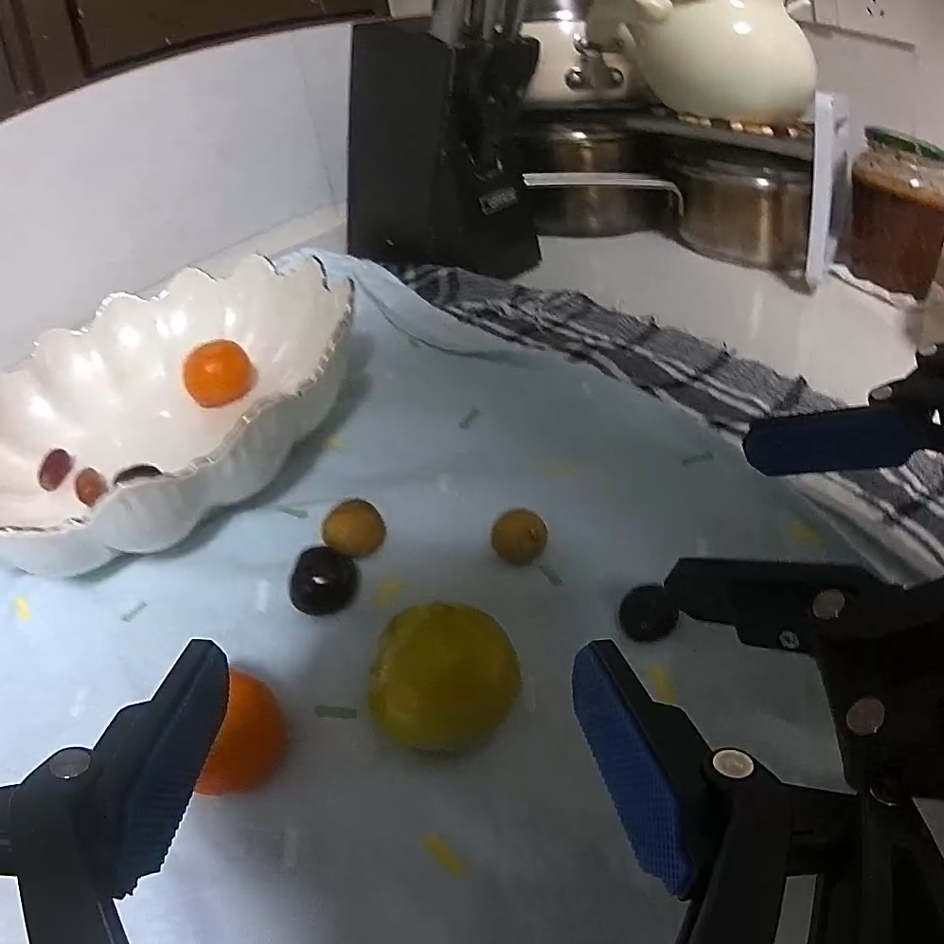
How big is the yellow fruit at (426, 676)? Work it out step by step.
Physical span ≈ 4.4 cm
Opposite edges: (371, 670), (519, 686)
Span in pixels = √((519 − 371)² + (686 − 670)²) = 149 px
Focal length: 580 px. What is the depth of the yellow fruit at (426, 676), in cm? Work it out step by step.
Distance = focal length × physical span / span in pixels = 580 × 4.4 / 149 = 17.1 cm
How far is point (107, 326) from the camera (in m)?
0.391
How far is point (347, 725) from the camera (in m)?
0.185
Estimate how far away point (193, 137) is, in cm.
39.1
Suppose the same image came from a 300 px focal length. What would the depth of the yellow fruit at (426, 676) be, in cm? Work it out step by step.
Distance = focal length × physical span / span in pixels = 300 × 4.4 / 149 = 8.9 cm
